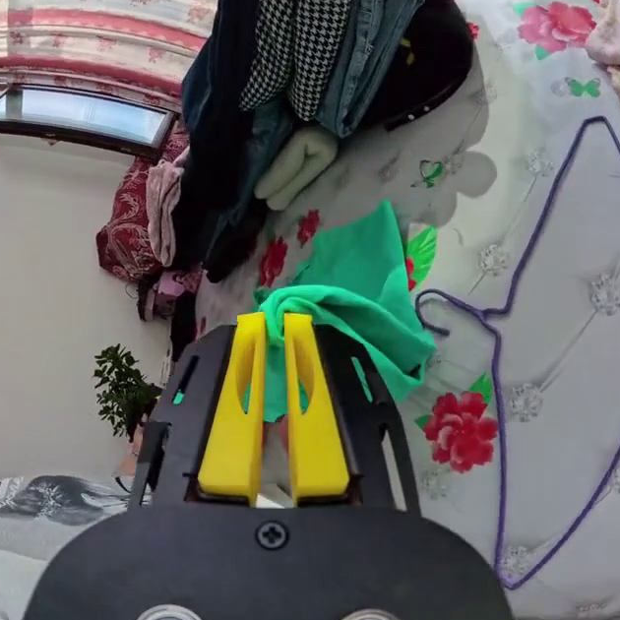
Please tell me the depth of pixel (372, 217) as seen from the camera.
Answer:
That's 38 cm.
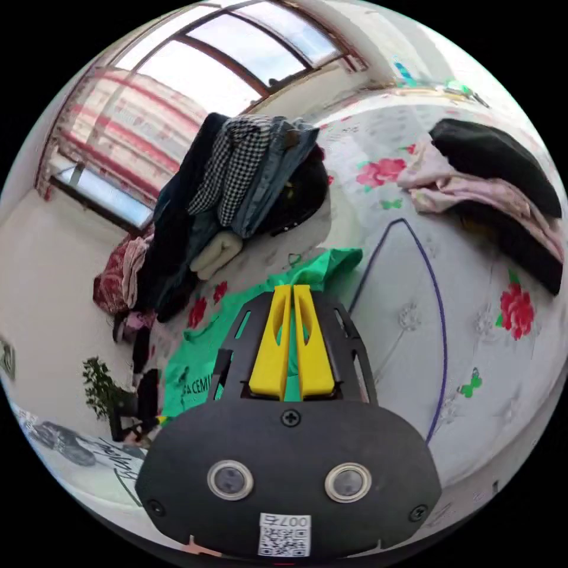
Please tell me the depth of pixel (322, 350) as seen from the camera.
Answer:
That's 7 cm.
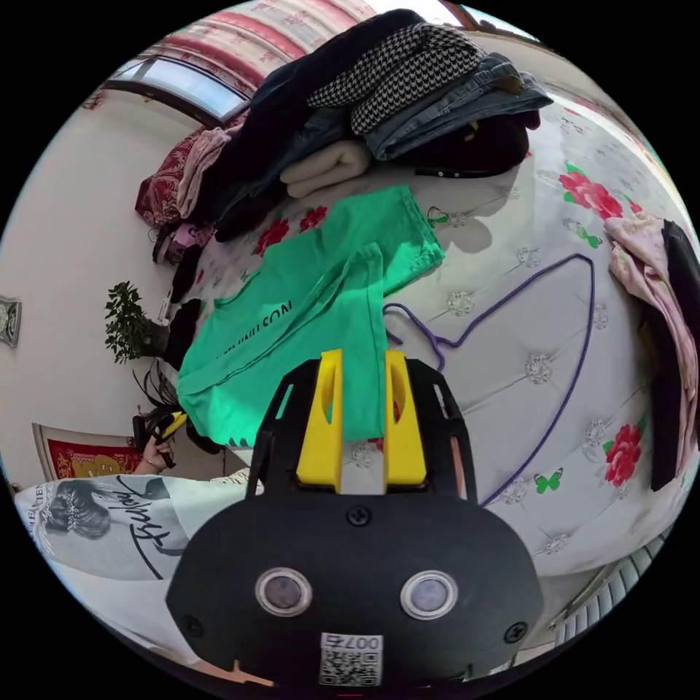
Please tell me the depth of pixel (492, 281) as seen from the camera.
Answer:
That's 19 cm.
